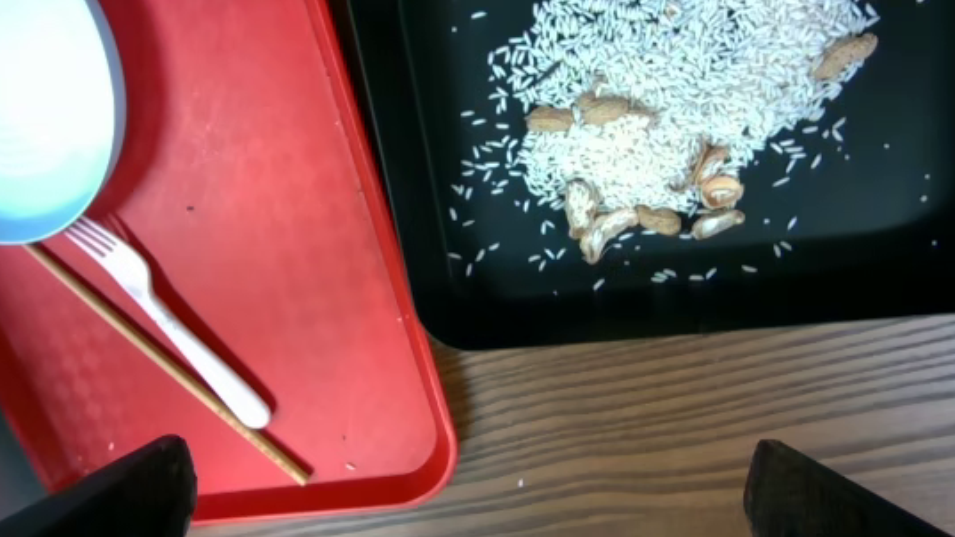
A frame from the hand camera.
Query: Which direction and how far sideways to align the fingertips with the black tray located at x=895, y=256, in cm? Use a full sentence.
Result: Relative to the jaws, the side-to-side position of the black tray located at x=895, y=256 is 19.5 cm to the right.
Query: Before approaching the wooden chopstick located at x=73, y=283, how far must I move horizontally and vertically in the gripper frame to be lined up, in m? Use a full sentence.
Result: Aligning the claw with the wooden chopstick located at x=73, y=283 in the gripper's frame takes 0.239 m to the left and 0.088 m down.
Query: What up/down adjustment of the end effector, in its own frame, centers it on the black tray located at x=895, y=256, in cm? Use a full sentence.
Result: The up/down offset of the black tray located at x=895, y=256 from the tool axis, in gripper coordinates, is 3.9 cm down.
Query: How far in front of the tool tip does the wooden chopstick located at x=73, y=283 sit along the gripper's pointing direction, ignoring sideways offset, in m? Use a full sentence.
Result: The gripper's remaining advance to be level with the wooden chopstick located at x=73, y=283 is 0.232 m.
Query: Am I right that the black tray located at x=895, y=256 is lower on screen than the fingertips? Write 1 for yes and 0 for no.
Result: 0.
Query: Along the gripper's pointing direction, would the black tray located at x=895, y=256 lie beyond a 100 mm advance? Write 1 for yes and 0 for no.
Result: 1
